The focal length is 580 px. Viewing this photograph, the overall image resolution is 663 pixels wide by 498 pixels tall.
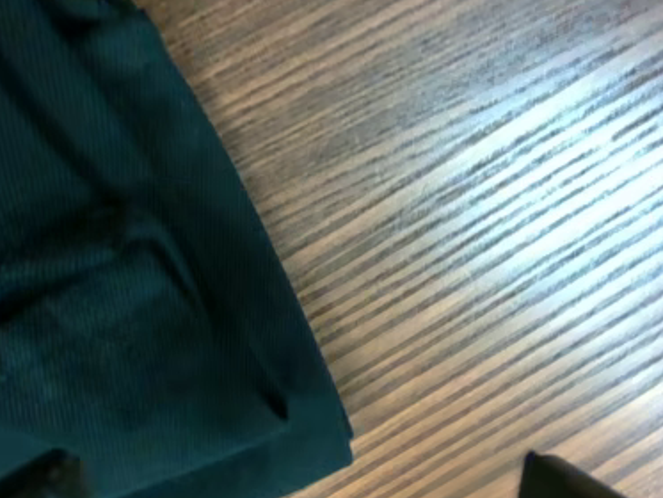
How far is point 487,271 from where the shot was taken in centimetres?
15.3

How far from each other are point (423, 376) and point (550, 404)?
4.7 centimetres

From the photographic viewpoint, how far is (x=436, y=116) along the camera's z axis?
0.133 m

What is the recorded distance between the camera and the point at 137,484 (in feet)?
0.442

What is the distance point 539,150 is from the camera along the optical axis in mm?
143

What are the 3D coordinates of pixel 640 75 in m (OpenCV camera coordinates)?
(0.074, -0.042, 0.143)

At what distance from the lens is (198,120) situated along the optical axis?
0.116 meters

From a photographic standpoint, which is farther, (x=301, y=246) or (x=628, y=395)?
(x=628, y=395)

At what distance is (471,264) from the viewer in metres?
0.151

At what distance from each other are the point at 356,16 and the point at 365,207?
0.135 ft

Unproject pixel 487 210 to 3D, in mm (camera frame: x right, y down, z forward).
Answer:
(39, -9, 146)

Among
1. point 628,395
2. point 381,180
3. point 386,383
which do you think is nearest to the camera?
point 381,180

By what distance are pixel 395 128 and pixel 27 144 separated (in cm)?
7.6

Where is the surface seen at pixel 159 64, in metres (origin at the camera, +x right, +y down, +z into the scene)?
(-0.033, -0.035, 0.110)

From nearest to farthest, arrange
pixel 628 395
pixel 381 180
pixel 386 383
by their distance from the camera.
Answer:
pixel 381 180
pixel 386 383
pixel 628 395

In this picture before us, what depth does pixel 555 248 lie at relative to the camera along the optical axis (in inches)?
6.14

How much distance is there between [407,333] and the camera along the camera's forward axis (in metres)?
0.154

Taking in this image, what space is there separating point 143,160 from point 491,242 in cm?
8.8

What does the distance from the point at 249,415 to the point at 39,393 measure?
47mm

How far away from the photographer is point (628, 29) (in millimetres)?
137

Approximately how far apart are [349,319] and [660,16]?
102 millimetres

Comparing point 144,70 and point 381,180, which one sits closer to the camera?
point 144,70

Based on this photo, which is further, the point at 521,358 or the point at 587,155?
the point at 521,358
